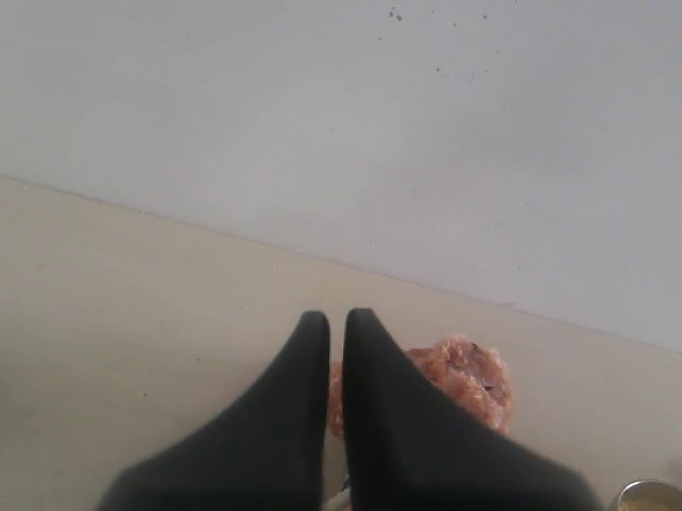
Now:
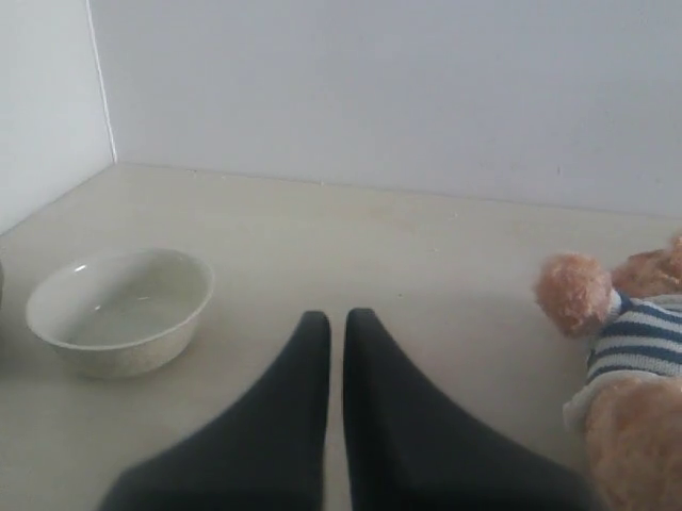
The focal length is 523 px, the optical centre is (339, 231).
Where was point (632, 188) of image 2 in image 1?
[426, 269]
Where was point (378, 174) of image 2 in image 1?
[204, 217]
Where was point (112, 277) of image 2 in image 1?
out of view
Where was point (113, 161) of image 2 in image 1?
out of view
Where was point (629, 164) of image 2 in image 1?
[426, 248]
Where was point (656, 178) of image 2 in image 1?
[446, 263]
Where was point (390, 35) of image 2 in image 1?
[233, 91]
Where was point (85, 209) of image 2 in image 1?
out of view
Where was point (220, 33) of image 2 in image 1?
[45, 41]
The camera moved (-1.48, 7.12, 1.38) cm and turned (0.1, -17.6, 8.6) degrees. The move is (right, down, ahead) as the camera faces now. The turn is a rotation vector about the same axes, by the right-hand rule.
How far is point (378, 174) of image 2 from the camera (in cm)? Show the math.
Same point in image 1: (204, 217)
Lens distortion: small
Corrected for the turn = (204, 217) rotated by (-0.1, 17.6, -8.6) degrees = (366, 226)
Disparity in y = 226 - 174 = 52 px
Pixels from centre = 226 - 231 = -5 px
Depth = (focal length * move down - pixels from centre * move ahead) / disparity = (523 * 7.12 - (-5) * 1.38) / 52 = (3723.76 - (-6.9)) / 52 = 3730.66 / 52 = 71.7 cm
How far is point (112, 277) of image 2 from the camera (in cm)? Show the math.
Same point in image 1: out of view, so can't triangulate
Depth ~ 44.3 cm
